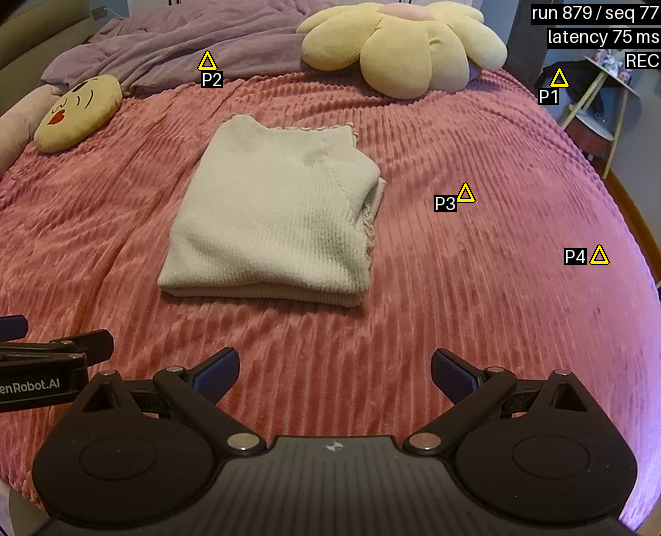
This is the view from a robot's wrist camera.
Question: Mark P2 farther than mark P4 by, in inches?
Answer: 9.2 inches

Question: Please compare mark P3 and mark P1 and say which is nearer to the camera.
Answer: mark P3

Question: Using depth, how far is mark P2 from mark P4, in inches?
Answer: 34.9 inches

